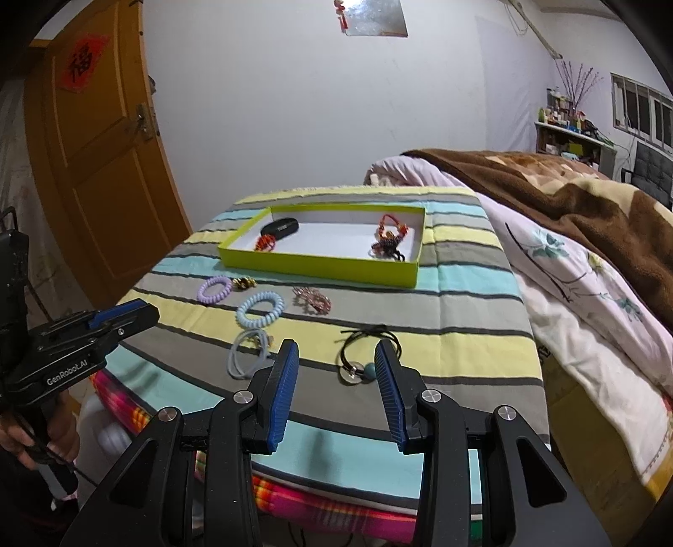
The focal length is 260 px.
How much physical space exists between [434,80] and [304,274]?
1626mm

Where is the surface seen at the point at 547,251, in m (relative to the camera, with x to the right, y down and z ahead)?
(0.379, -0.055, 0.343)

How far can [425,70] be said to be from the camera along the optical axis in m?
1.099

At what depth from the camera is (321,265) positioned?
29.1 centimetres

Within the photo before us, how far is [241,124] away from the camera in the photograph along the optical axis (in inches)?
44.08

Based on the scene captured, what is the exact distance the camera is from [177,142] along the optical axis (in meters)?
1.071

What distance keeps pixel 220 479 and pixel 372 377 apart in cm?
15.7

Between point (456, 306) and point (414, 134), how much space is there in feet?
4.903

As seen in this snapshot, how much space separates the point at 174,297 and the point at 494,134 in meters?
2.120

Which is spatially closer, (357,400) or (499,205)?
(357,400)

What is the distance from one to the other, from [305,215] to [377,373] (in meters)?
0.366

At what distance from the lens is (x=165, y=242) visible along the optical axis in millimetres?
1060

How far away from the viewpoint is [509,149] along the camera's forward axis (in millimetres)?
1512

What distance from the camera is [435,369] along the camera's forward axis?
0.188 meters

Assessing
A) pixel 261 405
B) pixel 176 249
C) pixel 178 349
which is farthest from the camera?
pixel 176 249

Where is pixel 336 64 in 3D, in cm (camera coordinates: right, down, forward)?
(0.9, -116.9, 102.6)

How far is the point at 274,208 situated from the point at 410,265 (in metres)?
0.294

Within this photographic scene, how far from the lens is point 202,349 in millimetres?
237

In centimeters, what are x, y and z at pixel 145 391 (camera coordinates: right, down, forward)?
(-19.1, 11.0, 19.3)

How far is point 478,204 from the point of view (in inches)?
16.45

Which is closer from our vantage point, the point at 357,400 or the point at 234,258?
the point at 357,400

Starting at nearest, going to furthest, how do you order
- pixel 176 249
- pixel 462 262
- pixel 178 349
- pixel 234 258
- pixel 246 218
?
1. pixel 178 349
2. pixel 462 262
3. pixel 234 258
4. pixel 176 249
5. pixel 246 218
